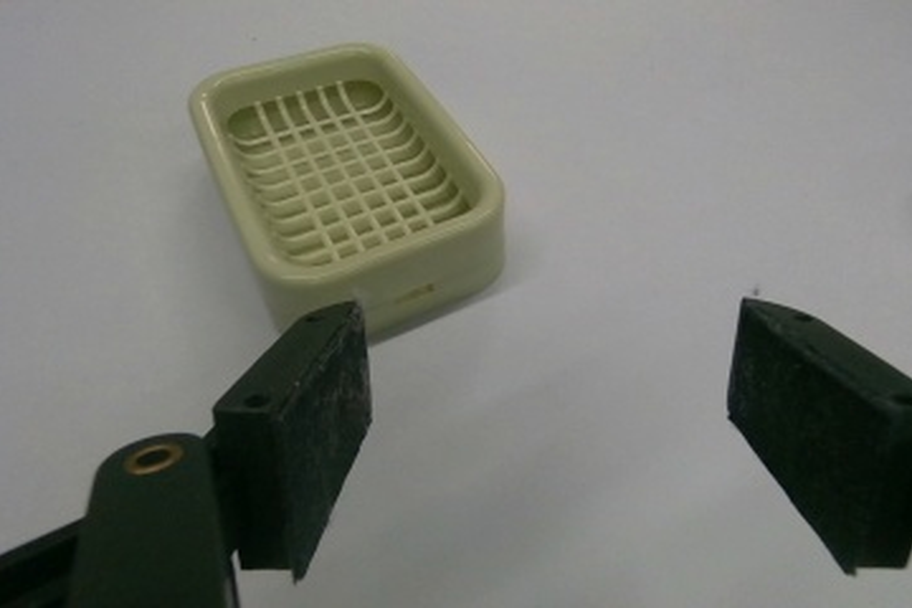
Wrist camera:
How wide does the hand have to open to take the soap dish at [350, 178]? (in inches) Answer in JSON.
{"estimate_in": 3.3}
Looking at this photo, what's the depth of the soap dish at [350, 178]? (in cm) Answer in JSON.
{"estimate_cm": 20.2}
